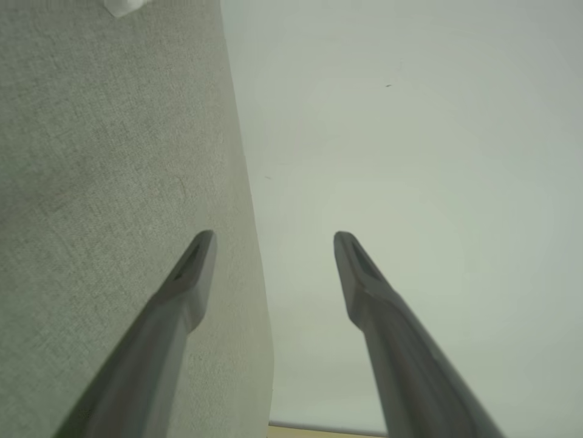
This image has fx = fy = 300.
I want to know how far the surface at column 361, row 384 is from the surface at column 1, row 166.
51.1 inches

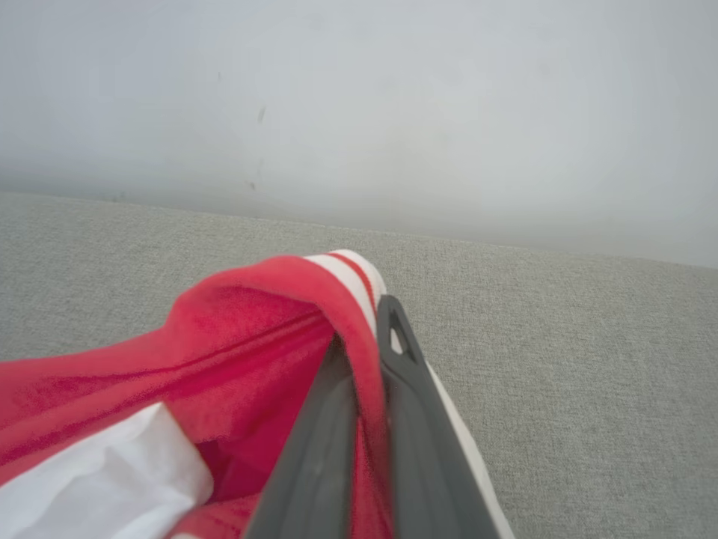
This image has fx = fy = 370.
I want to know how far the surface at column 3, row 236 is from the surface at column 229, row 162.
8.6 inches

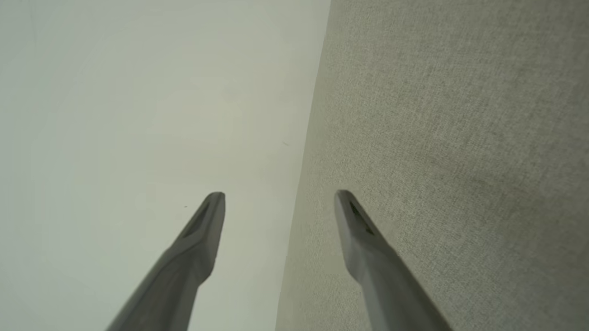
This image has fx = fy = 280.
I want to know how far the surface at column 334, row 256 is from the surface at column 470, row 21.
9.2 inches

